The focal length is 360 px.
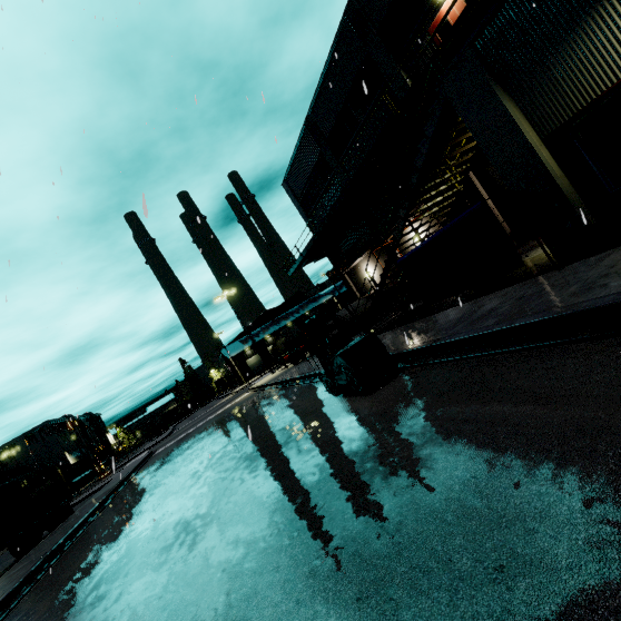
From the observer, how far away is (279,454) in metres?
7.76

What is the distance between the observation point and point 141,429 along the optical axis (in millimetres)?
68328

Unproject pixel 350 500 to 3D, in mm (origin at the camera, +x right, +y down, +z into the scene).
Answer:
(462, 2241, 4159)

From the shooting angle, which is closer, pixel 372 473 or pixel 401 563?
pixel 401 563

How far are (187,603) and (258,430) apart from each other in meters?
8.22

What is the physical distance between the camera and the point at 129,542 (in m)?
8.15

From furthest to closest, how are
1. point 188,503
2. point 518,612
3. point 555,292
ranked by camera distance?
point 188,503 > point 555,292 > point 518,612

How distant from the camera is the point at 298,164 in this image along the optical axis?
1187 inches

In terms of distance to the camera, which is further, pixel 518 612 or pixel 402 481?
pixel 402 481

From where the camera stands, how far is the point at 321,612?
2771 mm

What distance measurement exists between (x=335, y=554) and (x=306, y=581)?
0.34 m

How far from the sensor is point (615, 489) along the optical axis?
2.33 meters

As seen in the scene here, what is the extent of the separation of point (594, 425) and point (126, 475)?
2776cm

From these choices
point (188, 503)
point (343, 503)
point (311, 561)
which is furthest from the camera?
point (188, 503)

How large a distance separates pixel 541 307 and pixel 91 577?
10197 mm

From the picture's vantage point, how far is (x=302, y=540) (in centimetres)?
393

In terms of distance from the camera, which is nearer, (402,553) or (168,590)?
(402,553)

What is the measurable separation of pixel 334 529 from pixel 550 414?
2.49 m

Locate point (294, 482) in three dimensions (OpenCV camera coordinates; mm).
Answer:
(-266, 2793, 5711)

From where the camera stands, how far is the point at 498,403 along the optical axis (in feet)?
14.1

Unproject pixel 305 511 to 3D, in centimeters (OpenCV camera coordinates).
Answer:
(-7, 260, 454)

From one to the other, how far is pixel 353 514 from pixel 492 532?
1.64 metres

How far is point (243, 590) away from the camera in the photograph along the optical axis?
12.0 feet
